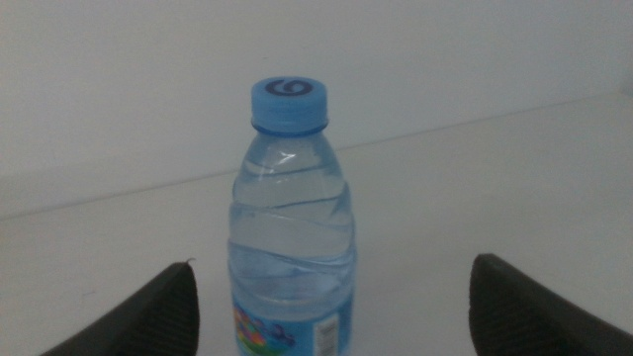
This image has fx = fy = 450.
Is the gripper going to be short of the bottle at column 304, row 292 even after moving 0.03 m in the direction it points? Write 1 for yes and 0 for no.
1
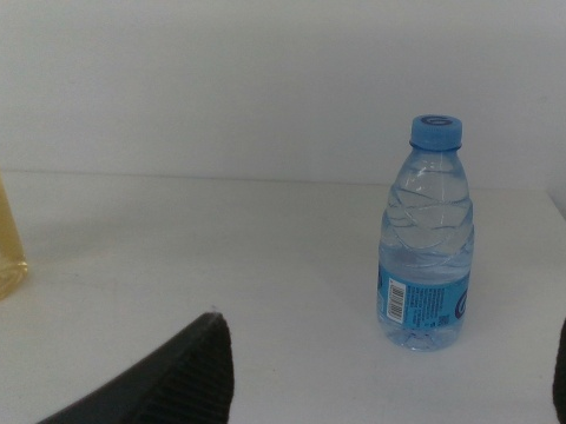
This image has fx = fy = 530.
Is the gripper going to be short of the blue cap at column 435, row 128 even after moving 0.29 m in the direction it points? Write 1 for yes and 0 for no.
0
